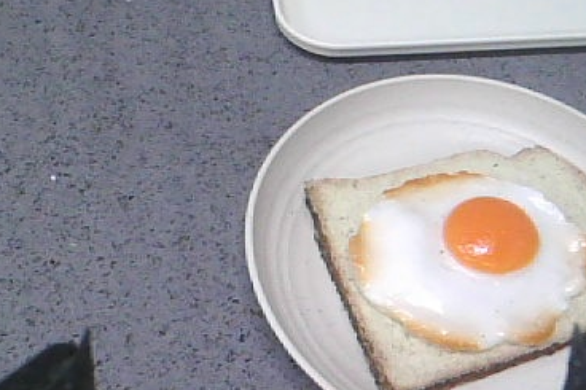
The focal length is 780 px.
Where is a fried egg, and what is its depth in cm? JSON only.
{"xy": [467, 257], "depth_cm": 33.1}
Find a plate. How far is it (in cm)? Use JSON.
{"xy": [392, 123], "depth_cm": 39.5}
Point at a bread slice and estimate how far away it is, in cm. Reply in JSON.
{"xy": [410, 365], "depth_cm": 30.8}
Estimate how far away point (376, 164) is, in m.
0.384
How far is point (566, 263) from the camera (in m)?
0.338
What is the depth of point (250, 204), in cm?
33.7
